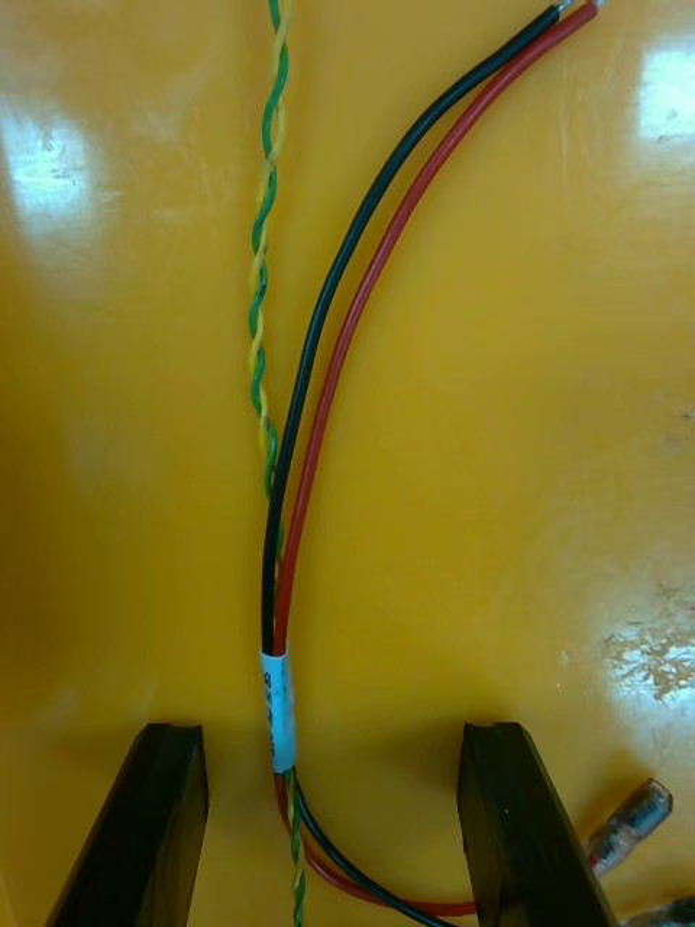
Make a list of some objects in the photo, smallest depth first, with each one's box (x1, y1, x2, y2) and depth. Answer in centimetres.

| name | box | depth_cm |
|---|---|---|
| red and black wire | [262, 0, 599, 926] | 7.1 |
| green and yellow twisted wire | [248, 0, 306, 927] | 7.4 |

